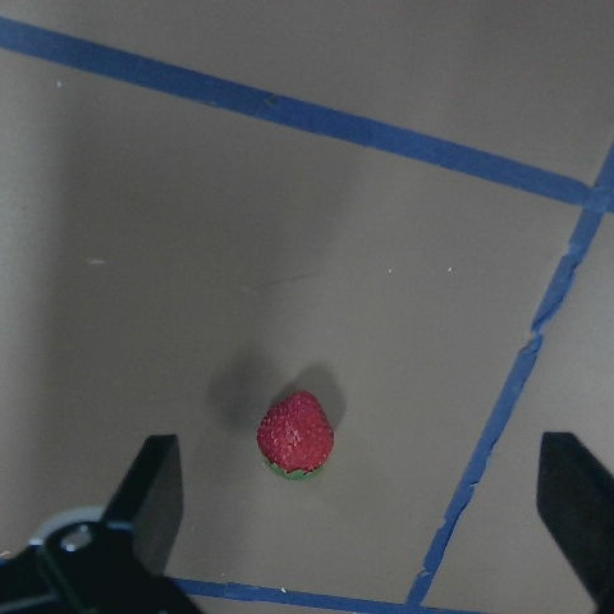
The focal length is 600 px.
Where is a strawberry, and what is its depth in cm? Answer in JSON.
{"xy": [294, 435], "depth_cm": 24.9}
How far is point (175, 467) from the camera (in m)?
0.140
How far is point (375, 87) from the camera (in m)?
0.218
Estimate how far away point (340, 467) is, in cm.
28.4
